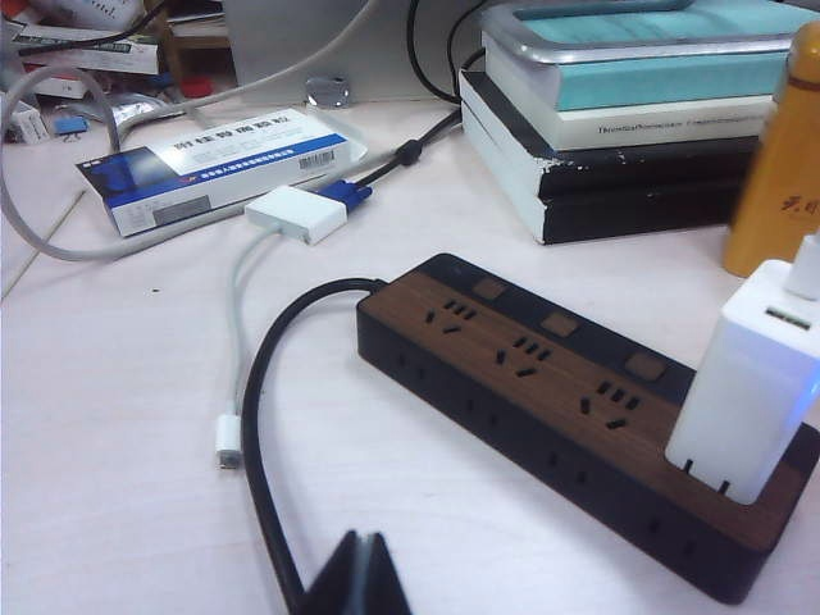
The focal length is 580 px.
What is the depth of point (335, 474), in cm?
25.2
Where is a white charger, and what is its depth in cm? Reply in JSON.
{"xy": [756, 385], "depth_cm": 17.6}
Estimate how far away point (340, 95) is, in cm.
59.8
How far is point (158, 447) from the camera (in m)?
0.264
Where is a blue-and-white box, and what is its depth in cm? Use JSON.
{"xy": [151, 186], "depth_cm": 41.4}
